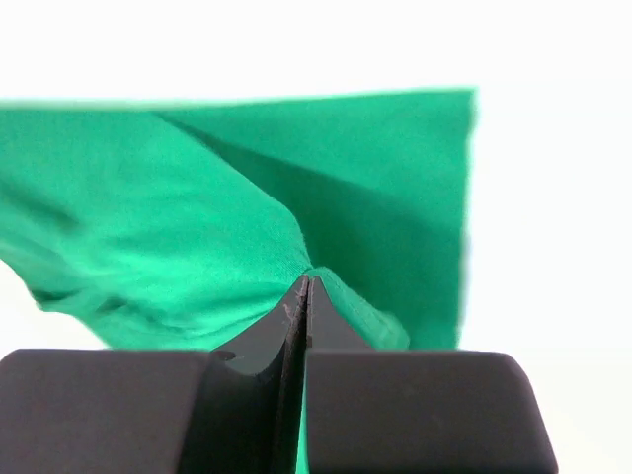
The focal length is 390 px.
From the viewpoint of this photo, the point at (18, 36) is 327 millimeters away.
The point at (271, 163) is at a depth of 281 millimeters.
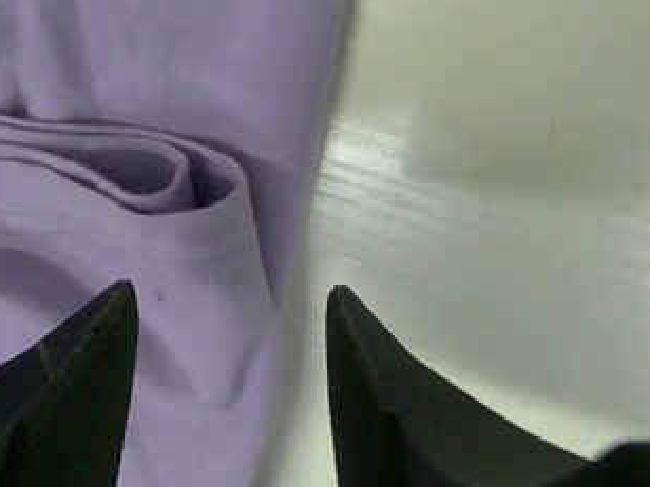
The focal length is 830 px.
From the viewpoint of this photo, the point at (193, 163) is 175 millimeters away.
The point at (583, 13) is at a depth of 143 millimeters.
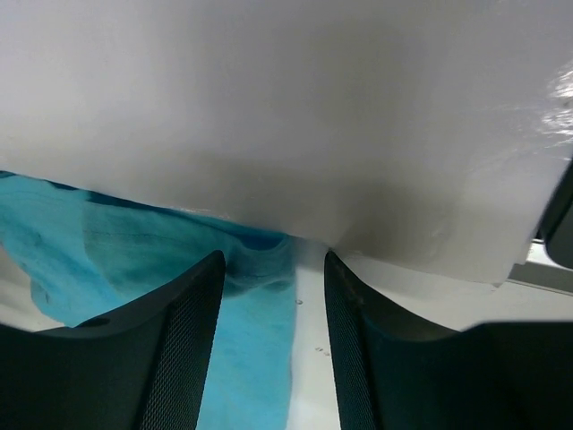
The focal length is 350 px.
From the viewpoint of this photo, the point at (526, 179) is 93 millimeters away.
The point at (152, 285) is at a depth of 172 millimeters.
